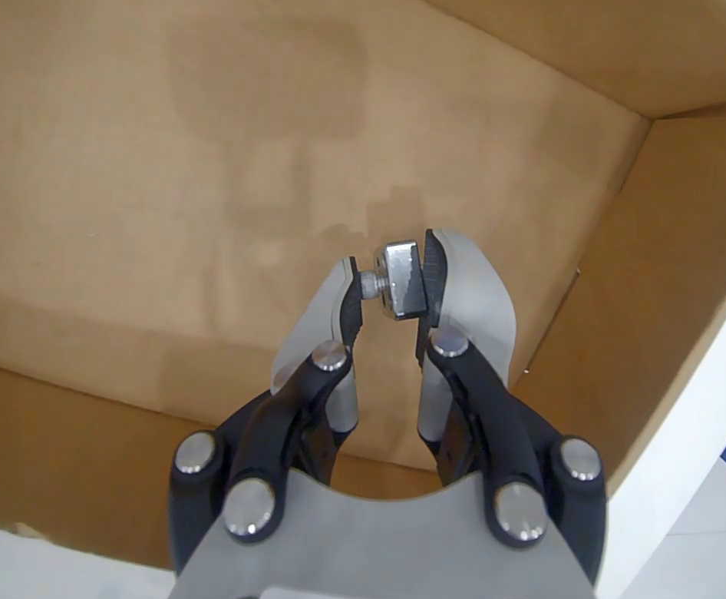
which is deeper the spot at pixel column 377, row 448 or the spot at pixel column 489, row 250
Answer: spot at pixel column 377, row 448
which is deeper the spot at pixel column 321, row 381 or the spot at pixel column 132, row 536
Answer: spot at pixel column 132, row 536
which is deeper the spot at pixel column 311, row 501 or the spot at pixel column 225, row 223
Answer: spot at pixel column 225, row 223
Tell me the distance between the camera and the spot at pixel column 193, row 16. Answer in mm. Number only.
Answer: 117
I want to know how far the spot at pixel column 489, row 250 is from the spot at pixel column 321, row 381. Answer in mm. Number only.
Answer: 110
In three-dimensional space, how far apart are the spot at pixel column 377, row 448 and the spot at pixel column 193, row 16 in mm? Number only.
Answer: 205
Could you tell me how far apart the spot at pixel column 311, row 501 and the spot at pixel column 225, row 223 really are in mm? Number only.
Answer: 114
